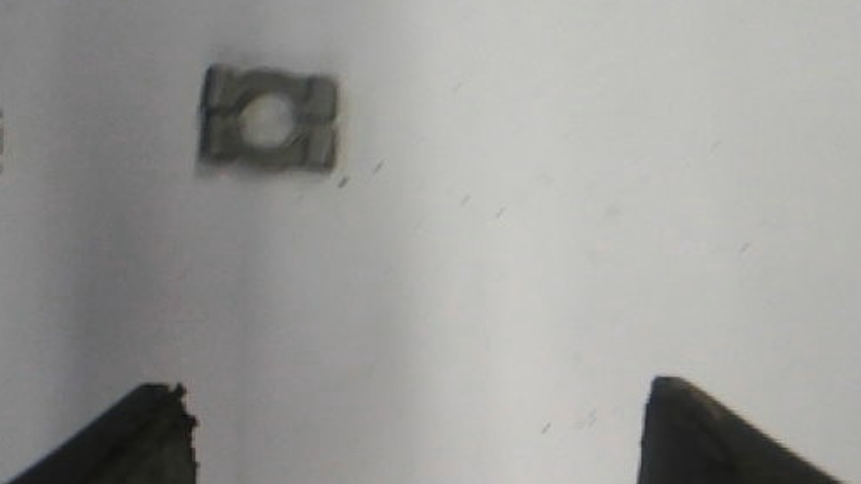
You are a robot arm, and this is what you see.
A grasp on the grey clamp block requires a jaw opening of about 0.05 m.
